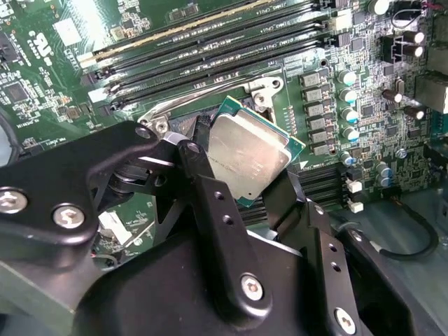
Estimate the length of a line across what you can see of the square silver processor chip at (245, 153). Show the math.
Real size ≈ 4.4 cm
Endpoints: (213, 123), (273, 179)
Apparent size = √((273 - 213)² + (179 - 123)²) = 82 px
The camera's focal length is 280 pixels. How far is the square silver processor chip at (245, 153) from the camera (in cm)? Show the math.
Depth = focal length · real size / apparent size = 280 · 4.4 / 82 = 15.0 cm
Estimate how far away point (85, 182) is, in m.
0.073
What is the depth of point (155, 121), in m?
0.187
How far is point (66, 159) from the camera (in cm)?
7.6
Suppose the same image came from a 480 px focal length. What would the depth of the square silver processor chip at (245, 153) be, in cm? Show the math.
Depth = focal length · real size / apparent size = 480 · 4.4 / 82 = 25.8 cm
